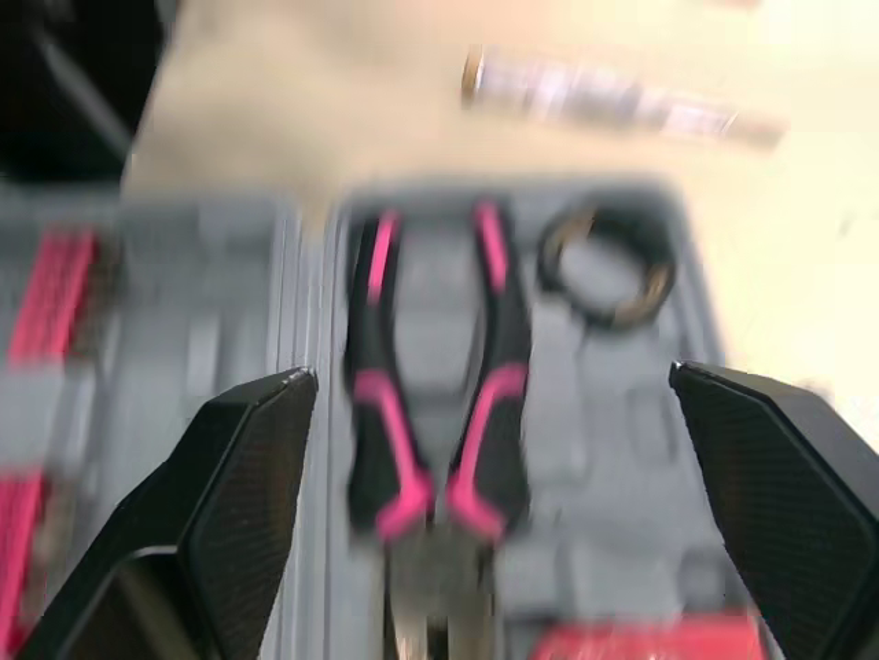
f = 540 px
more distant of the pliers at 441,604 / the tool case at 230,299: The tool case
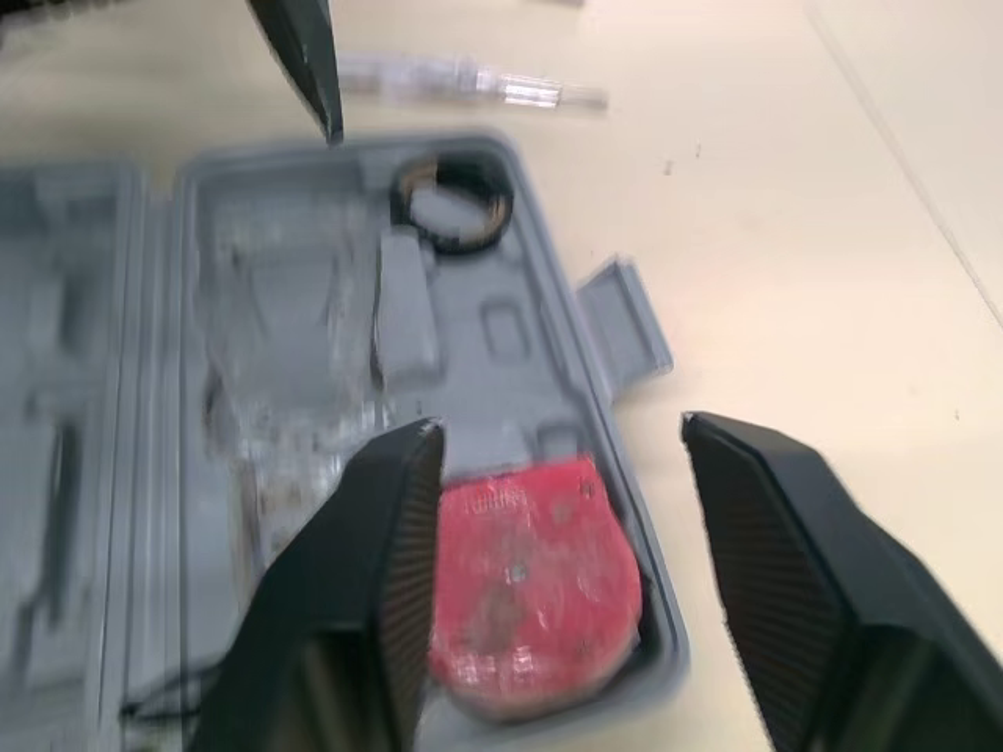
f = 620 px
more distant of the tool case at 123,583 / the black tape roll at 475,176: The black tape roll
